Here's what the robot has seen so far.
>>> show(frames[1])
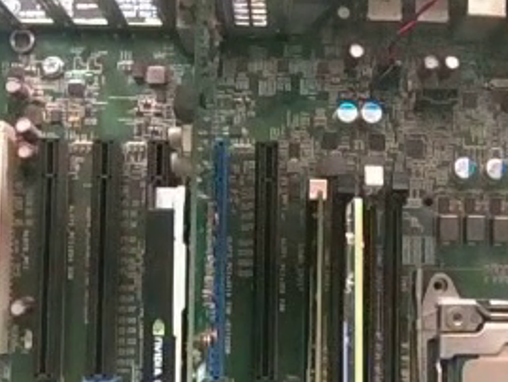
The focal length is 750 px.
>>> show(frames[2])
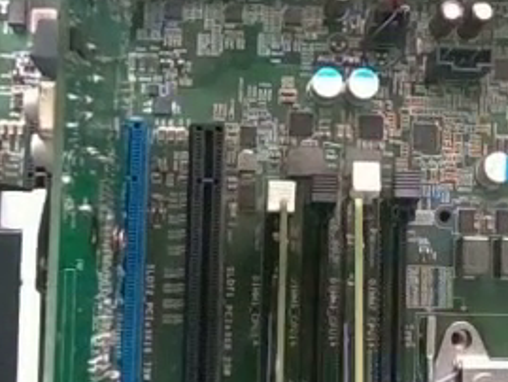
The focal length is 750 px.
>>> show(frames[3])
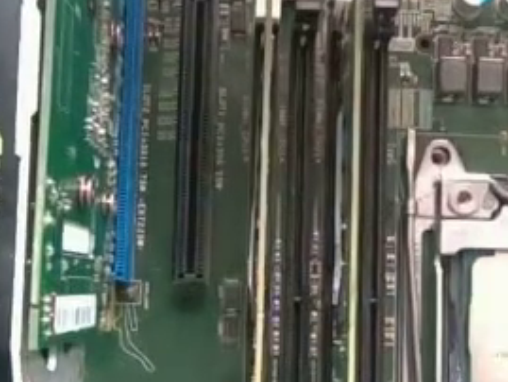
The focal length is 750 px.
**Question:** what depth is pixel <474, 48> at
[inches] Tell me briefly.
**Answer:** Depth: 8.3 in.

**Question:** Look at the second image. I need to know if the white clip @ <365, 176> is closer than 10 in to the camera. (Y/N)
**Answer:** Y

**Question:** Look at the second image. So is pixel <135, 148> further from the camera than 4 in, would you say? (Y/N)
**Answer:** Y

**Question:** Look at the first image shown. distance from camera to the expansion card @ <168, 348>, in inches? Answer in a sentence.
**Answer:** It's 8.5 in away.

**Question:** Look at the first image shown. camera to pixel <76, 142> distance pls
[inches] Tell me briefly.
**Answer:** Maybe 11.6 in.

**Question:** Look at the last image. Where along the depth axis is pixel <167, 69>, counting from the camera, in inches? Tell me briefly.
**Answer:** About 8.3 in.

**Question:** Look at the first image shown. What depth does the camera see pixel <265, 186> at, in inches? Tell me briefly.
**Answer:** Somewhere near 11.1 in.

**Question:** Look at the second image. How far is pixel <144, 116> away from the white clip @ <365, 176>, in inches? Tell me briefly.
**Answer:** Close to 2.4 in.

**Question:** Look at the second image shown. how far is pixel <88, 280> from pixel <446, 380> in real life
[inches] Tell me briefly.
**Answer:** About 3.9 in apart.

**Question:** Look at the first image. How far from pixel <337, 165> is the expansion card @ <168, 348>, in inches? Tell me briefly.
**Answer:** Best guess: 4.2 in.

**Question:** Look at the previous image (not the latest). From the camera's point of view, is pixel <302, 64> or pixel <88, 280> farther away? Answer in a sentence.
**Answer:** Pixel <302, 64> is more distant.

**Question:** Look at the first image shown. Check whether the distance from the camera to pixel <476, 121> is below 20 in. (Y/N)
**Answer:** Y

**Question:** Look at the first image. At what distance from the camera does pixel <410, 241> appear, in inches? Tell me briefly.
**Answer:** Roughly 11.3 in.

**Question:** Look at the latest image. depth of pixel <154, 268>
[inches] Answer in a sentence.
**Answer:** The depth is 8.0 in.

